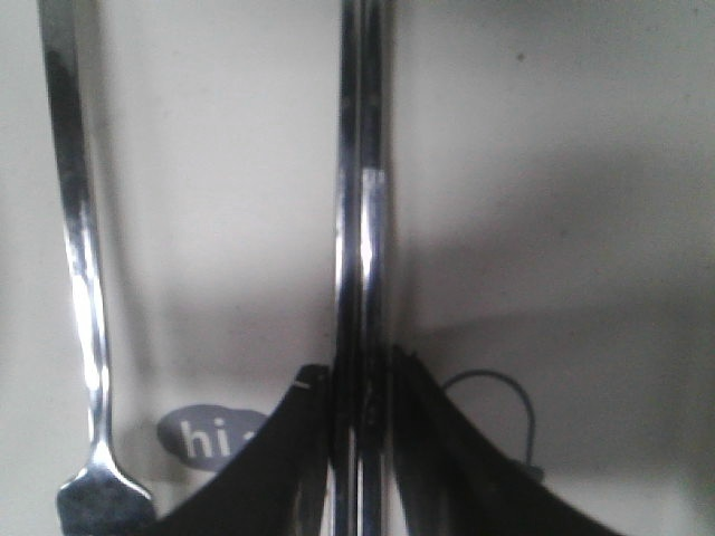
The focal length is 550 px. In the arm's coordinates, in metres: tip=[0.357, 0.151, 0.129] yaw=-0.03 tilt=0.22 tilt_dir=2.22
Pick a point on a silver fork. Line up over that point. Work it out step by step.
Silver fork: pixel (101, 503)
Where the gripper would land: (371, 394)
Offset right in the image ~ -0.058 m
Offset up in the image ~ -0.023 m
Image right, in the arm's axes = (cos(yaw), sin(yaw)) = (cos(-0.03), sin(-0.03)) = (1.000, -0.030)
Image up, in the arm's axes = (-sin(yaw), cos(yaw)) = (0.030, 1.000)
Move = offset right * image right + offset up * image up = -0.058 * (1.000, -0.030) + (-0.023) * (0.030, 1.000) = (-0.059, -0.021) m
Goal = tip + move = (0.357, 0.151) + (-0.059, -0.021) = (0.298, 0.130) m
Distance to move = sqrt((-0.059)**2 + (-0.021)**2) = 0.063 m
Lined up already (within 0.02 m)? 0.063 >= 0.02, so no
